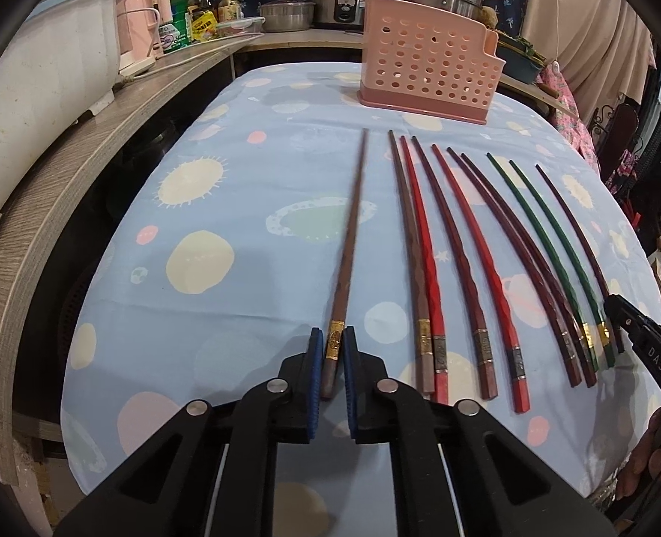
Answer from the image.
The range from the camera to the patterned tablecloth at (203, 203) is 17.9 cm.
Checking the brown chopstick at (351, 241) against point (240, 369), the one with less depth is point (240, 369).
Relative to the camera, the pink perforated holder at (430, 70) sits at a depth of 22.8 cm.
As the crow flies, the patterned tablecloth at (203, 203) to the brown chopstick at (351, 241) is 11.6 cm.
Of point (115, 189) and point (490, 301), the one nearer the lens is point (490, 301).
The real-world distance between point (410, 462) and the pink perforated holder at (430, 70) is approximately 34.7 cm.
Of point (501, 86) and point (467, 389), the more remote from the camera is point (501, 86).
